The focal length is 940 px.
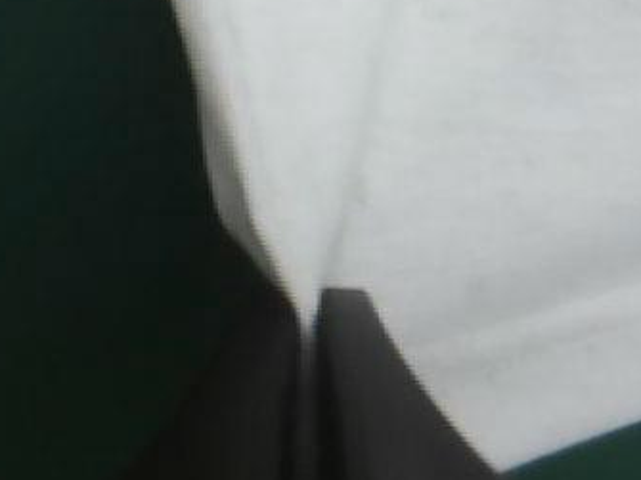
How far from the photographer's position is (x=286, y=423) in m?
0.093

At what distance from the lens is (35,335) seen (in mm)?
147

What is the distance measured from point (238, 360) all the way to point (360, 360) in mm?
12

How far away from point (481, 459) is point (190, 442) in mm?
25

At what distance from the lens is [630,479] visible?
178 millimetres

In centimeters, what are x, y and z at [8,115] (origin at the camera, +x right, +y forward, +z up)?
(-4.6, 13.8, 1.8)

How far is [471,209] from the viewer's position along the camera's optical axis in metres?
0.156

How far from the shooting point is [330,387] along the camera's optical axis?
9.7cm

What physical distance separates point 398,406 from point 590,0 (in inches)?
3.77

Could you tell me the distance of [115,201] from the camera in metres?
0.145

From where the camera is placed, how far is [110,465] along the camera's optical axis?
153 mm

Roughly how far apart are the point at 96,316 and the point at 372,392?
2.67 inches

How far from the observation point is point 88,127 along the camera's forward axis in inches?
5.52

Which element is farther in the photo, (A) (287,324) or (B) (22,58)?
(B) (22,58)

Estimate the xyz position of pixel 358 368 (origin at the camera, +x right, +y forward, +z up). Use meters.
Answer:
(0.004, 0.097, -0.013)

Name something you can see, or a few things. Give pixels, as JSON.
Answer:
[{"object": "T-shirt", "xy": [561, 41]}]

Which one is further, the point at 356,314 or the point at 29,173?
the point at 29,173
